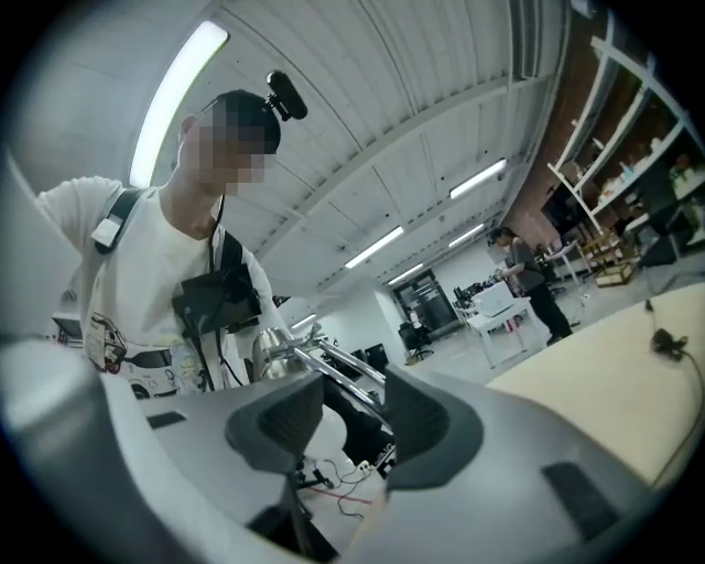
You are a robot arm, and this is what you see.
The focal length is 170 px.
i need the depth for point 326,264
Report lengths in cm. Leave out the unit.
353.6
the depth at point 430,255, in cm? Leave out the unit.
452.5
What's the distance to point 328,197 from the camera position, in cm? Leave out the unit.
176.7
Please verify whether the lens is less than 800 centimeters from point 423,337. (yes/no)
yes
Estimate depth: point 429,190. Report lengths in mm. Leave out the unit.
2481
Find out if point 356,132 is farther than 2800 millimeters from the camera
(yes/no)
no
